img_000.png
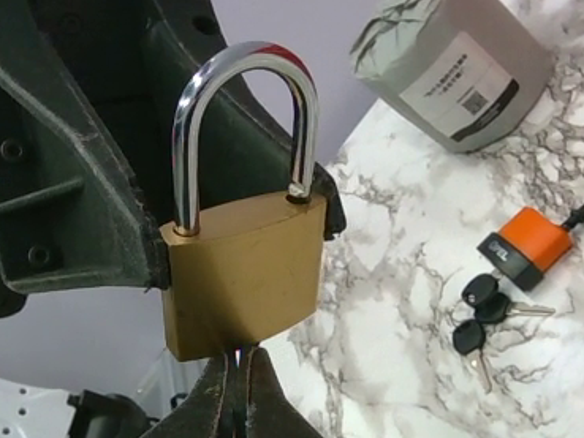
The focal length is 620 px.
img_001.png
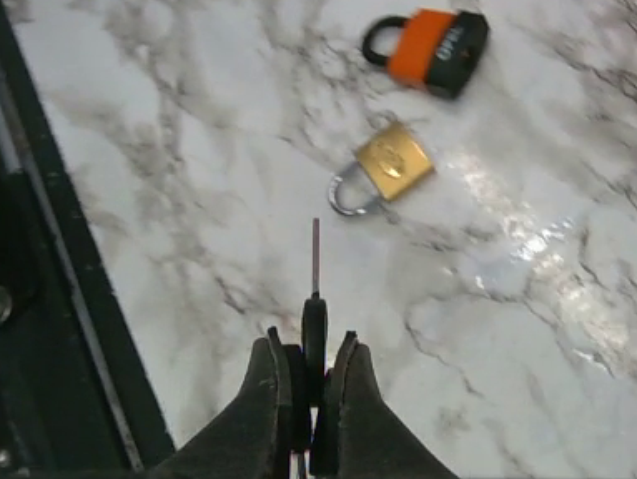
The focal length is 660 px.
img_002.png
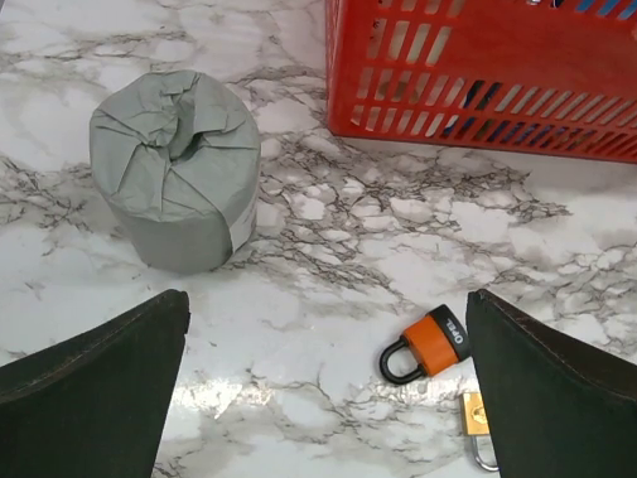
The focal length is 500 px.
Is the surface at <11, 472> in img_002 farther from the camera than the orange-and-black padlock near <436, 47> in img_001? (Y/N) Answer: N
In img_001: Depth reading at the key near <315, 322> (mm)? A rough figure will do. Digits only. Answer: 148
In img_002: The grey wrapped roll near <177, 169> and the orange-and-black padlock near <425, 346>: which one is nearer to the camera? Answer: grey wrapped roll
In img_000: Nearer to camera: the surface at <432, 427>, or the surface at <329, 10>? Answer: surface at <432, 427>
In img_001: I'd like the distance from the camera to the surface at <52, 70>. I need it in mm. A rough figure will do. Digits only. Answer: 514
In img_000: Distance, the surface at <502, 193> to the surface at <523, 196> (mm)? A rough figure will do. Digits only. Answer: 20
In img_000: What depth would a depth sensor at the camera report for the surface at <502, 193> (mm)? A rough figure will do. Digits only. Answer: 456
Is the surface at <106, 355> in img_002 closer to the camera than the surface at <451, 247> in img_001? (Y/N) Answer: Y
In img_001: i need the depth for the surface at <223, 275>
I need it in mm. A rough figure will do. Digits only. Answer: 387
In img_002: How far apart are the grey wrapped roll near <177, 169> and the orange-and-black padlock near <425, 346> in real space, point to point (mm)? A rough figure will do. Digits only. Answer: 221
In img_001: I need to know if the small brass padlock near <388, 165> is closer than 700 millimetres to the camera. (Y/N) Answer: Y
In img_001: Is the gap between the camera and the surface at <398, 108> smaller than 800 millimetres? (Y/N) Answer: Y
